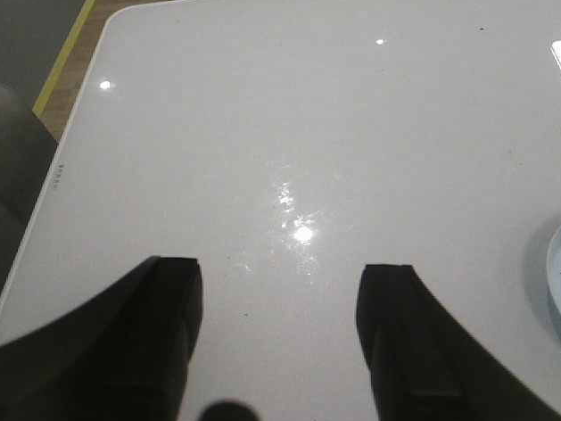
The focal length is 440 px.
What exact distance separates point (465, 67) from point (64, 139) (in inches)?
22.81

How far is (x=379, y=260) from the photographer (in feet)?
1.532

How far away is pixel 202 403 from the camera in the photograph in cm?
41.7

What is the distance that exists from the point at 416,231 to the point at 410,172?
8.1cm

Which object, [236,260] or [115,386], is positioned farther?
[236,260]

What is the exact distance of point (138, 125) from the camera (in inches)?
24.87

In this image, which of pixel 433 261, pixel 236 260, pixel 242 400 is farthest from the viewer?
pixel 236 260

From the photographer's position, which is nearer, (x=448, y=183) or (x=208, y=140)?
(x=448, y=183)

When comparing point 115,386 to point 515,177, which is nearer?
point 115,386

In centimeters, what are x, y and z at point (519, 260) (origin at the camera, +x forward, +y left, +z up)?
(44.7, -24.1, -5.1)

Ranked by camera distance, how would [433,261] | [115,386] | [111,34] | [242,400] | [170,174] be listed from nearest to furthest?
[115,386] < [242,400] < [433,261] < [170,174] < [111,34]

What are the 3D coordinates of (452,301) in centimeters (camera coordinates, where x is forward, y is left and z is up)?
(43.4, -16.8, -8.9)

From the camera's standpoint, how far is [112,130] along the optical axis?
63.2cm

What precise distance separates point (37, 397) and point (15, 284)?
0.529 metres

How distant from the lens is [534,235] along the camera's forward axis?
18.06 inches

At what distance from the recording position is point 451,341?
8.7cm

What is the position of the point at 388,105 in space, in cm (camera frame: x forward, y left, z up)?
(58.5, -14.6, 14.2)

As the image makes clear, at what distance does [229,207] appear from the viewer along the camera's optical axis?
20.91 inches

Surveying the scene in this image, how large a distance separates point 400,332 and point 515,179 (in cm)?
47.8

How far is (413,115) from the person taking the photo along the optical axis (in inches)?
22.44

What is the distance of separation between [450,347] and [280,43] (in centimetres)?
67.3

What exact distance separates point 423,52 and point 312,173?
0.266 meters

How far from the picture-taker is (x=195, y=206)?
539mm
